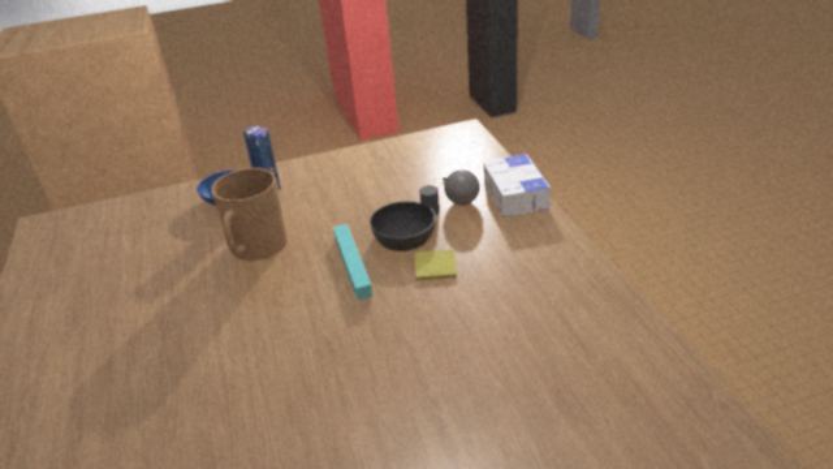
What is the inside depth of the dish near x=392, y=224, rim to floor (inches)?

~1.1in

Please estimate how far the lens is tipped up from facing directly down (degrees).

~55 degrees

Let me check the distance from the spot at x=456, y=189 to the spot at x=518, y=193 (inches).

~3.7in

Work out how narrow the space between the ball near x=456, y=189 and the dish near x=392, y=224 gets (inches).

~1.7in

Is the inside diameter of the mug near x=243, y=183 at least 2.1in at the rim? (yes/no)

yes

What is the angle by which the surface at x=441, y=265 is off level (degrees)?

~0 degrees

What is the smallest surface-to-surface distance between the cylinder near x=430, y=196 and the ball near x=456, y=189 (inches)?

~0.5in

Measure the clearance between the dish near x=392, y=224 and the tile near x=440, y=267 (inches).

~0.4in

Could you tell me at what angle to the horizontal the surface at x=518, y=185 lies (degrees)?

~1 degree

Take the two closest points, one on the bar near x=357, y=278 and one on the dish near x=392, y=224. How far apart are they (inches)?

~1.2in

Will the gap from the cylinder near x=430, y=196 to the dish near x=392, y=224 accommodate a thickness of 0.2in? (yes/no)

yes

